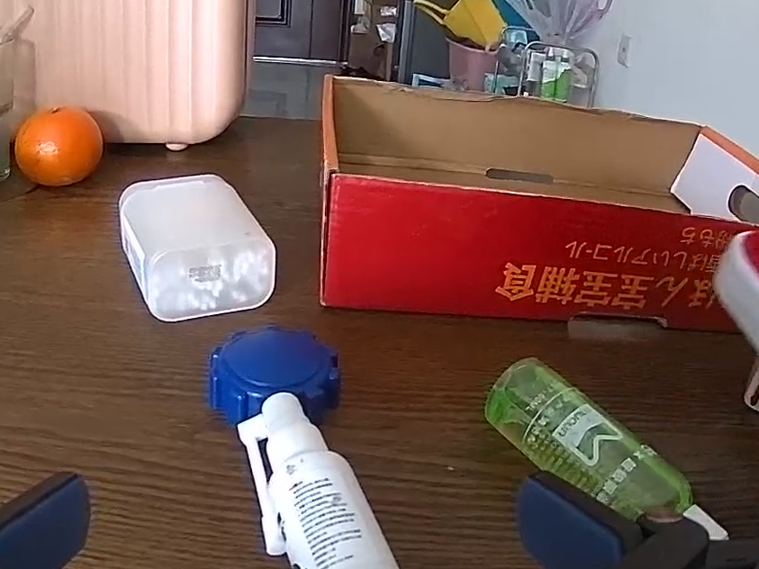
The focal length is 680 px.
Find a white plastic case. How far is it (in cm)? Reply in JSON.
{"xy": [197, 246], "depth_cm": 30.8}
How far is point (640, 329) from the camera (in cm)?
33.3
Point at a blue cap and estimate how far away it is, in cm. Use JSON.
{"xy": [274, 376], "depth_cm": 25.7}
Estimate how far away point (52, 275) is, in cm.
34.9
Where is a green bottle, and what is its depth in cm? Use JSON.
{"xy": [589, 438], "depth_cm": 21.6}
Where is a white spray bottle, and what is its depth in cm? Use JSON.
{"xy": [332, 532], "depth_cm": 18.1}
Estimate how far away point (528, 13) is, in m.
2.031
